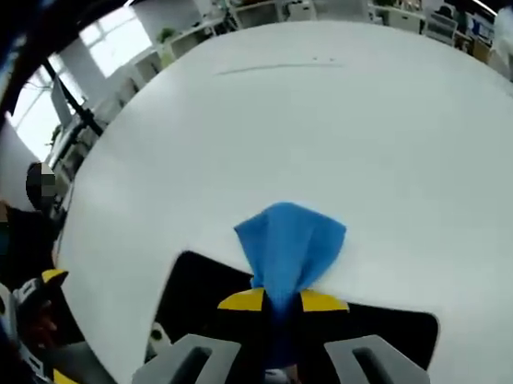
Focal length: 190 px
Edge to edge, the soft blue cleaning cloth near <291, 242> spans two inches.
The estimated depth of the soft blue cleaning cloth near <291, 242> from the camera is four inches.
